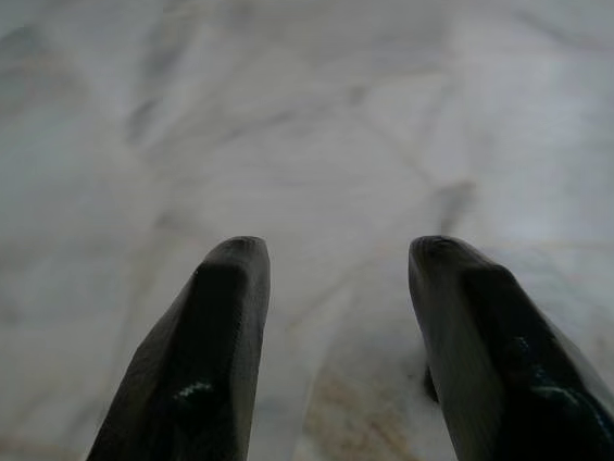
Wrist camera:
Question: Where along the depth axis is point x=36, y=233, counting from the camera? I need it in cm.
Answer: 82.2 cm

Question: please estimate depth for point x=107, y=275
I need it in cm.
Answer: 80.4 cm

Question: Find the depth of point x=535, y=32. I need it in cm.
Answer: 82.2 cm

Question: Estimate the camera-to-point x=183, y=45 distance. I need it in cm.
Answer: 83.1 cm

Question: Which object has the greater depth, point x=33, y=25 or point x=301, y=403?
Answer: point x=33, y=25

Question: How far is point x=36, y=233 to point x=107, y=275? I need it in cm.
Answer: 16.4 cm

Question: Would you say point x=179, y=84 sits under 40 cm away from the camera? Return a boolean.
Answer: false

